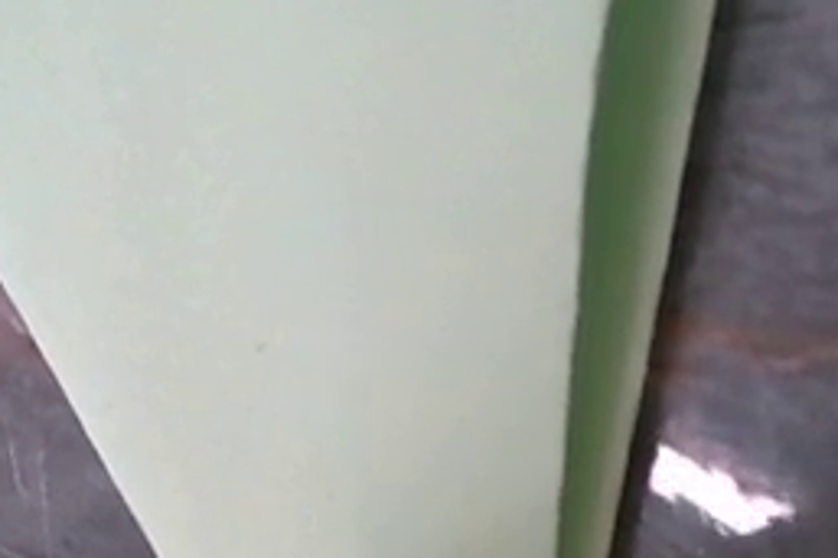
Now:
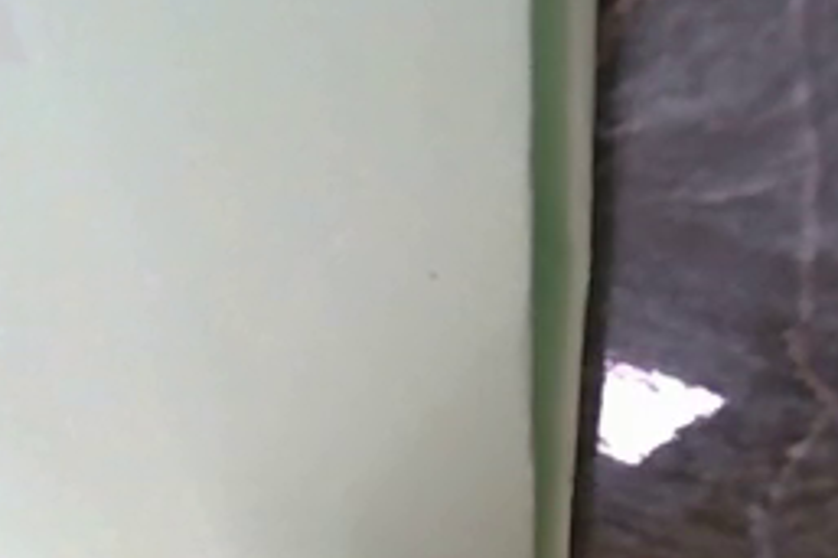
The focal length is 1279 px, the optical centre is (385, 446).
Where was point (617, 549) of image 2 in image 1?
[738, 200]
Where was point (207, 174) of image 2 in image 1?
out of view
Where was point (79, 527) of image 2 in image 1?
[141, 225]
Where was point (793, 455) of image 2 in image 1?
out of view
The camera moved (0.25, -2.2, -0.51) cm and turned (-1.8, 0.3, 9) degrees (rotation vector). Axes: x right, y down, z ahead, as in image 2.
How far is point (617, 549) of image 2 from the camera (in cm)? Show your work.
In image 1: (738, 200)
Lens distortion: small
With the camera's turn undone = (738, 200) rotated by (1.8, -0.3, -9) degrees = (687, 106)
Parallax in y = 106 − 549 = -443 px
Pixels from centre = 106 − 446 = -340 px
Depth = (focal length × move down − pixels from centre × move ahead) / parallax = (1279 × (-2.2) − (-340) × (-0.51)) / (-443) = (-2813.8 − 173.4) / (-443) = -2987.2 / (-443) = 6.7 cm
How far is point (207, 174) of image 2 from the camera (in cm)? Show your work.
In image 1: out of view, so can't triangulate
Estimated depth ≈ 7.3 cm
